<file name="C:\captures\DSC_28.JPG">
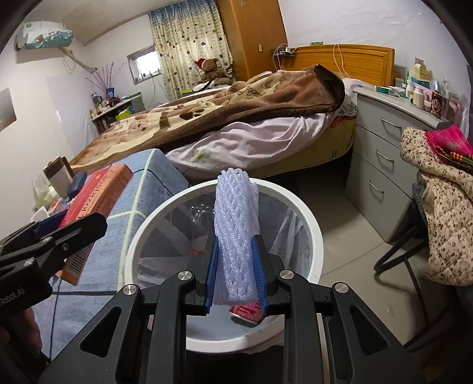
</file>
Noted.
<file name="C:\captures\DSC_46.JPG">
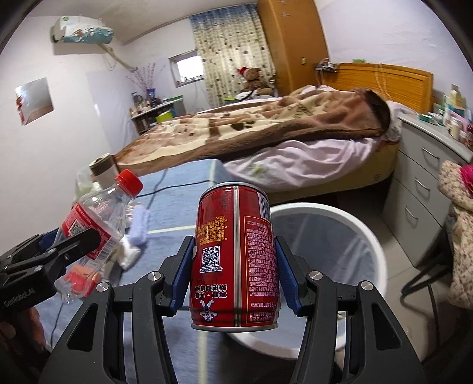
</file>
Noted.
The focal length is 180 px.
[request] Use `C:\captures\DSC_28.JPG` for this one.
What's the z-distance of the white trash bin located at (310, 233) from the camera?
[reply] 18.3 cm
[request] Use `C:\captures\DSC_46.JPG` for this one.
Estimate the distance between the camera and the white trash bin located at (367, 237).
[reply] 20.6 cm
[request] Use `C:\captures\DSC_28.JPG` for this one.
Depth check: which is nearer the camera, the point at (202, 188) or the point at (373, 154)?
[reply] The point at (202, 188)
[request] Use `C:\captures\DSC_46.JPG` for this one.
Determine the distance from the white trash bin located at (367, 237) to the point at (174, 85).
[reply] 298.9 cm
